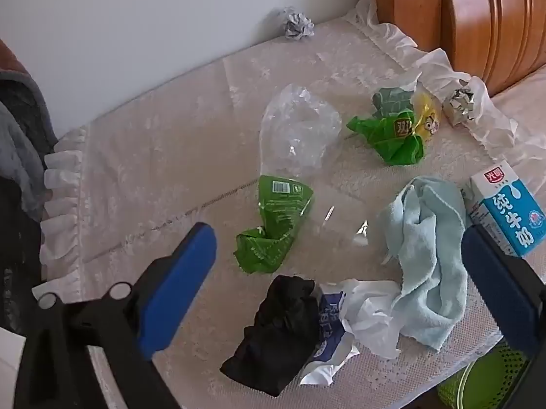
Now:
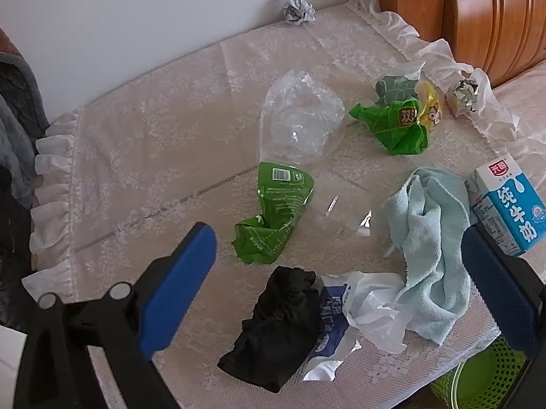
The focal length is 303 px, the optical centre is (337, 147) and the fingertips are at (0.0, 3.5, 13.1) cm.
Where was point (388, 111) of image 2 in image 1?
[384, 123]
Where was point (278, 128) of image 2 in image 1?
[278, 143]
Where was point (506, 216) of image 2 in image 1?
[501, 223]
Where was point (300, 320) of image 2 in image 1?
[298, 327]
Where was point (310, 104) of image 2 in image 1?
[308, 119]
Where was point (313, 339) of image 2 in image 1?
[311, 345]
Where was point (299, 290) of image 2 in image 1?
[297, 298]
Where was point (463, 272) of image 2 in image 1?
[460, 278]
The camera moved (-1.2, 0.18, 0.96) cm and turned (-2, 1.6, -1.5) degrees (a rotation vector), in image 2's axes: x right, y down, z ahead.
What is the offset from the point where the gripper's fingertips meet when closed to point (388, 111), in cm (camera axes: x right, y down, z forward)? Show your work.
In image 1: (384, 123)
Lens distortion: small
Corrected for the turn = (384, 123) rotated by (2, -1.6, 1.5) degrees = (376, 114)
Shift in x = 376 - 388 = -12 px
Pixels from centre = 376 - 337 = 39 px
Depth = (focal length * move right - pixels from centre * move ahead) / shift = (303 * (-1.2) - 39 * 0.96) / (-12) = (-363.6 - 37.44) / (-12) = -401.04 / (-12) = 33.4 cm
Right of the camera = (x - centre x) * depth / focal length = (388 - 337) * 33.4 / 303 = 5.6 cm
Down from the camera = (y - centre y) * depth / focal length = (111 - 147) * 33.4 / 303 = -4.0 cm
Offset = (right, down, depth) - fingertips = (5.6, -4.0, 33.4) - (0.0, 3.5, 13.1) = (5.6, -7.5, 20.3) cm
Between the fingers? no
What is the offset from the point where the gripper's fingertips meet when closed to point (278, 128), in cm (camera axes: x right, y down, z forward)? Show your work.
In image 1: (278, 143)
Lens distortion: small
Corrected for the turn = (278, 143) rotated by (2, -1.6, 1.5) degrees = (269, 131)
Shift in x = 269 - 278 = -9 px, too small to triangulate
Depth ≈ 31.7 cm
Right of the camera ≈ -6.3 cm
Down from the camera ≈ -1.9 cm
Offset = (right, down, depth) - fingertips = (-6.3, -1.9, 31.7) - (0.0, 3.5, 13.1) = (-6.3, -5.4, 18.6) cm
Between the fingers? no
